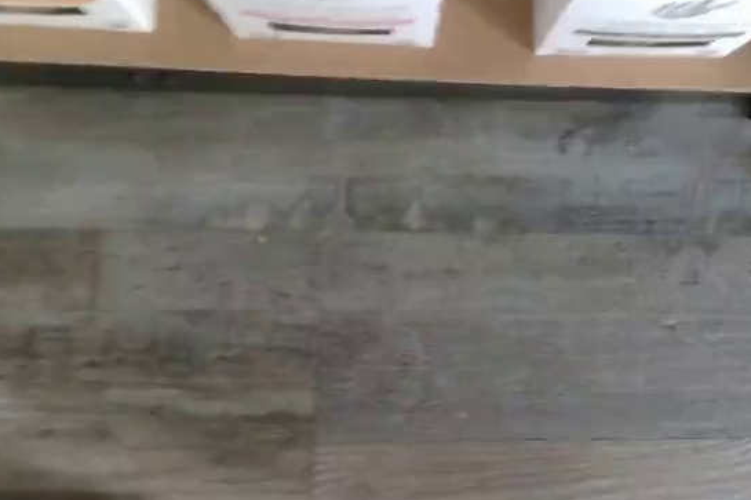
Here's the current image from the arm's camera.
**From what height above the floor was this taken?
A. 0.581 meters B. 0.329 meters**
A.

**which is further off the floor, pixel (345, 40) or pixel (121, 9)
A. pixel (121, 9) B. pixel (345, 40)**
A.

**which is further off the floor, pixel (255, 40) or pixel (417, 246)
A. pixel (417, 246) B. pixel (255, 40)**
B.

